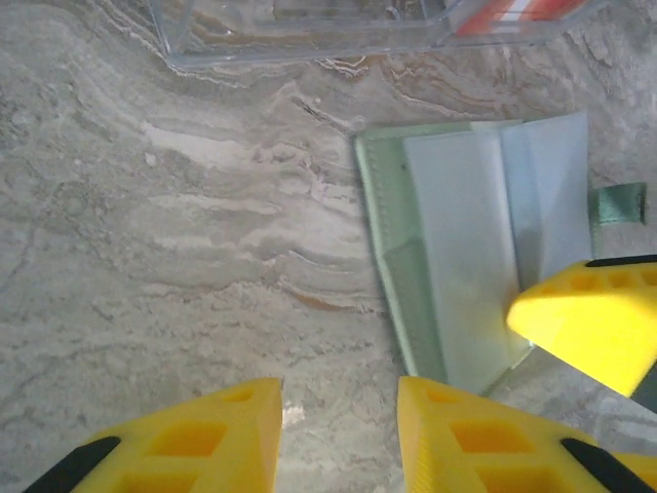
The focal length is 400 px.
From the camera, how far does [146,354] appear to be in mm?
93

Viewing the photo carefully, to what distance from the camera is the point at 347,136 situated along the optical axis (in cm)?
12.9

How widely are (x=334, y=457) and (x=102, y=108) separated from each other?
113 mm

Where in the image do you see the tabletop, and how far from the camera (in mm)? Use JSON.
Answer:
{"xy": [155, 226], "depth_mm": 95}

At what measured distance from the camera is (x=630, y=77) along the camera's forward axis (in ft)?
0.90

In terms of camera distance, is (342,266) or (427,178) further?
(427,178)

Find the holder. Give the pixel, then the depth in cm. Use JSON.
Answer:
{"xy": [463, 258], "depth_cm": 16.0}

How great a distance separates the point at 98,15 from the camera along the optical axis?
8.9 cm

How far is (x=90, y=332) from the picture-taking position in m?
0.09

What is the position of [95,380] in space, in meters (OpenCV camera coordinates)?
(-0.052, 0.029, 0.087)

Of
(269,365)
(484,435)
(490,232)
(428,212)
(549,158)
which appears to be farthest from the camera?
(549,158)

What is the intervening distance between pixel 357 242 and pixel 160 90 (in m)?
0.07

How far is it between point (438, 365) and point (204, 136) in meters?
0.11

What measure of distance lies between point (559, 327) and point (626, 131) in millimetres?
186

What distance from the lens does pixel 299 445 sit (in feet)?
0.38

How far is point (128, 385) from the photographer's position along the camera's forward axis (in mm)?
90

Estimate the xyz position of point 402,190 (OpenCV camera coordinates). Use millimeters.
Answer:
(24, -20, 142)

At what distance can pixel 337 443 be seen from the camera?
4.84 inches

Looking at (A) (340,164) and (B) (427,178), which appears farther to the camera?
(B) (427,178)
